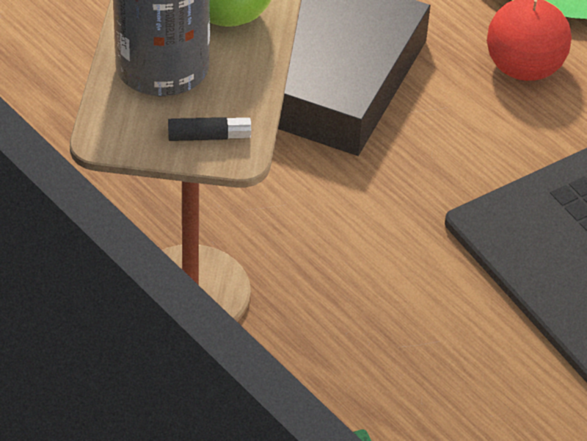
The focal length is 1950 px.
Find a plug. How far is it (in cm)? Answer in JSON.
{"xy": [208, 128], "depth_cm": 124.9}
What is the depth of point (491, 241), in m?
1.514
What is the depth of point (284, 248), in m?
1.517
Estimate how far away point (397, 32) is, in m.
1.627
